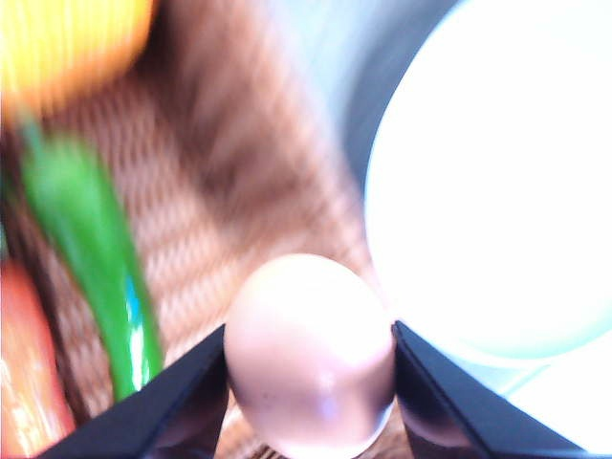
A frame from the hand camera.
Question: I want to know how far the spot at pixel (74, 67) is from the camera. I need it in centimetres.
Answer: 17.6 centimetres

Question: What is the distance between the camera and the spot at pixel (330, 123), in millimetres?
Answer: 250 millimetres

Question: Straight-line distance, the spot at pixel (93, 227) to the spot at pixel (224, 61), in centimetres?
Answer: 8.8 centimetres

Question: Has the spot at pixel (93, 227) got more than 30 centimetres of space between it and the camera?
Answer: no

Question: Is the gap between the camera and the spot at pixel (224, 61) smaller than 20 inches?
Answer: yes

